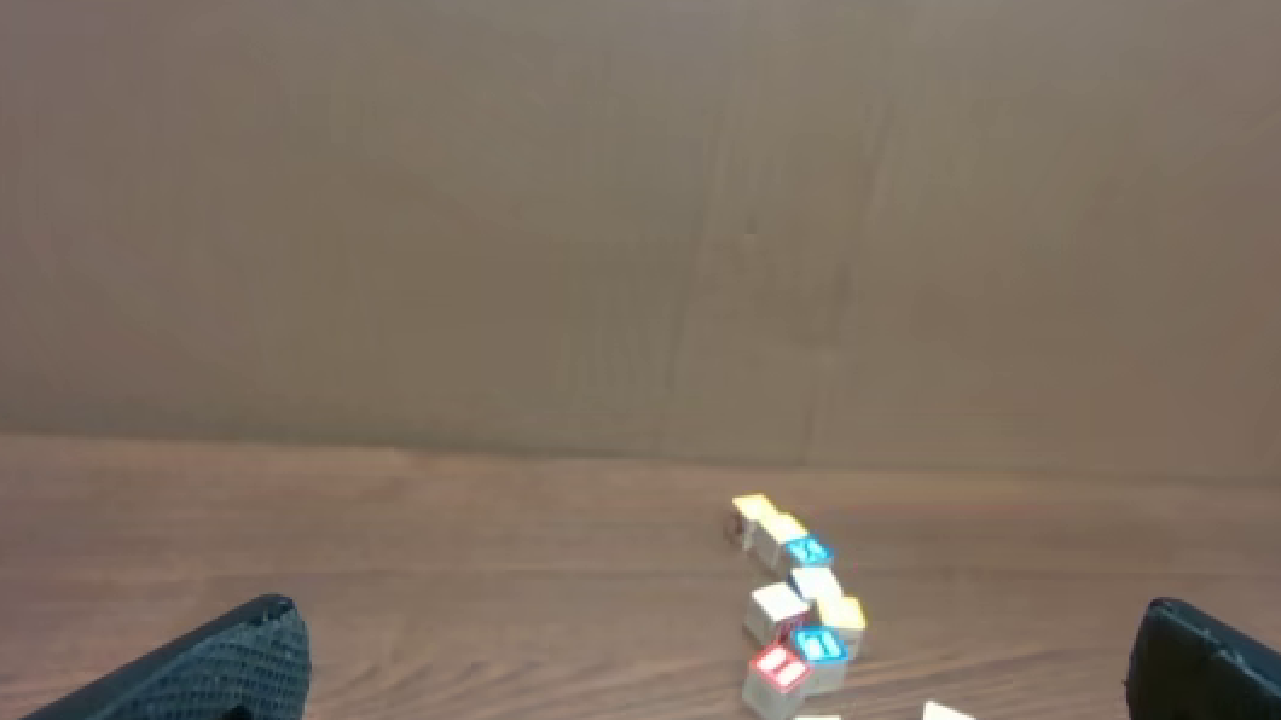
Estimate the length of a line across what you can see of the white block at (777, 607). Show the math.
Real size ≈ 4.2 cm
Opposite edges: (747, 631), (795, 594)
Size in the image = √((795 - 747)² + (631 - 594)²) = 61 px
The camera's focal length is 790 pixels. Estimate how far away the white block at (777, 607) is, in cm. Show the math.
Distance from the camera = focal length · real size / size in the image = 790 · 4.2 / 61 = 54.4 cm
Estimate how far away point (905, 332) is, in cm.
74.8
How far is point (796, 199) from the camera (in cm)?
67.2
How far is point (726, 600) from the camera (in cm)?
58.1
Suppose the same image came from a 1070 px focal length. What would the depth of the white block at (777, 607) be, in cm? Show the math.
Distance from the camera = focal length · real size / size in the image = 1070 · 4.2 / 61 = 73.7 cm
